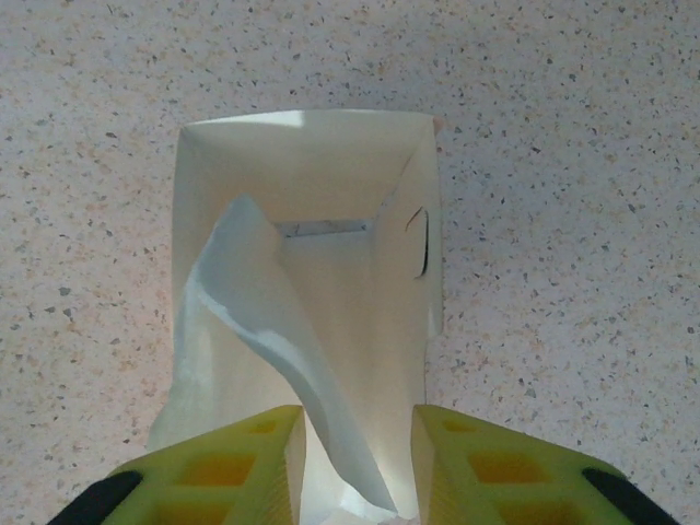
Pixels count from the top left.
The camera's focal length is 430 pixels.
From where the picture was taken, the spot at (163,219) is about 18.5 cm away.
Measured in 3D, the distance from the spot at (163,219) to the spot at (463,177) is 13.8 cm.
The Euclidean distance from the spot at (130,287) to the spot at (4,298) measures 4.9 cm.
